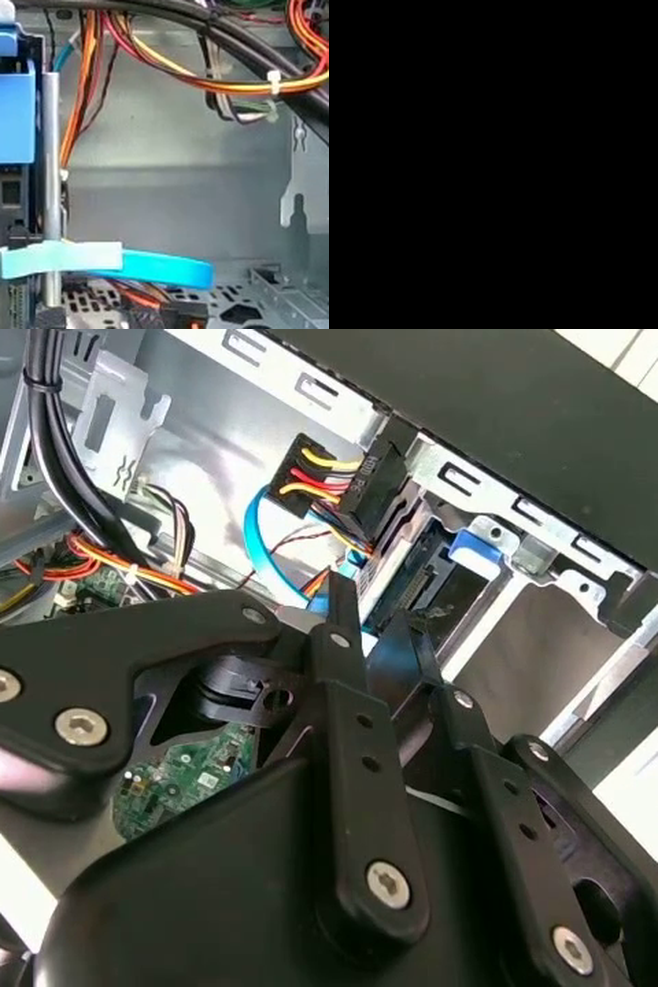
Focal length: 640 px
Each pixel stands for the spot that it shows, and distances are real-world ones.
What's the as-the-crow-flies distance from the spot at pixel [180, 303] to the spot at pixel [113, 262]?
approx. 1.8 in
Which is farther from the spot the photo was taken from, the spot at pixel [180, 58] or the spot at pixel [203, 267]?
the spot at pixel [180, 58]
How far is the spot at pixel [113, 262] from where the picture was taken?
approx. 7.3 in
